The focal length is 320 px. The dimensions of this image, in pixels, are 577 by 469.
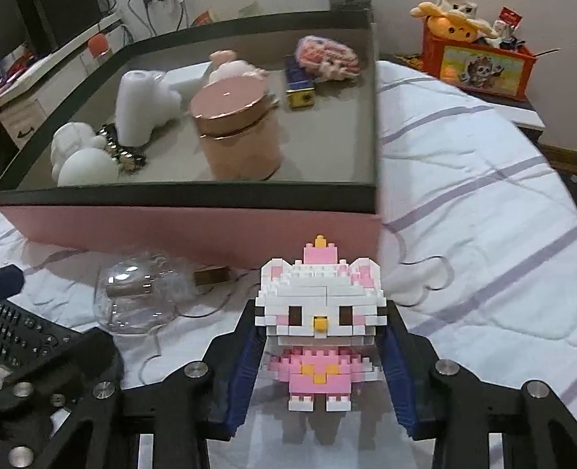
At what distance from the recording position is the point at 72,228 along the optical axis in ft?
0.542

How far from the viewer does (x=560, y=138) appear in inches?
38.02

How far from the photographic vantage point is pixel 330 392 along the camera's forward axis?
93mm

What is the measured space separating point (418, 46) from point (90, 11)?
3.960 feet

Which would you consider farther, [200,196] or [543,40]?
[543,40]

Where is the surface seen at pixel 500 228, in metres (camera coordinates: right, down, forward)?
(0.114, -0.003, 0.145)

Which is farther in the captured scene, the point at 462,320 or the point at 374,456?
the point at 462,320

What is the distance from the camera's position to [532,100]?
0.885 m

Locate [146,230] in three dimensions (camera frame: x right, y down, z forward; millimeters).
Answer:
(-71, -2, 147)

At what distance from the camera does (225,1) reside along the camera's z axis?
34.43 inches

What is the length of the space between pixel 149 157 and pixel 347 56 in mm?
179

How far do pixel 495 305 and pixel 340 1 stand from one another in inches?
37.11

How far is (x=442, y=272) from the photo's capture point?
0.456 feet

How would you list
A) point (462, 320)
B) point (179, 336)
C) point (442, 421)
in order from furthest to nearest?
point (179, 336), point (462, 320), point (442, 421)

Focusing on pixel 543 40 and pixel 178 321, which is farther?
pixel 543 40

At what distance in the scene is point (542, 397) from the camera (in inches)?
2.08

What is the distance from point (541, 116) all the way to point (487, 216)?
127.4cm

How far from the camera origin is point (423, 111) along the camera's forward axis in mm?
211

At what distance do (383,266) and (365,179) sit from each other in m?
0.055

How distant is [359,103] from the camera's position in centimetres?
22.7

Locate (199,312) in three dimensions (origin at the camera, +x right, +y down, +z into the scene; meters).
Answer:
(-0.045, 0.038, 0.151)

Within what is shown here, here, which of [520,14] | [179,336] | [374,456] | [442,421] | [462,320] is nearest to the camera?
[442,421]

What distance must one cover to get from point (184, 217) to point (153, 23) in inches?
48.80
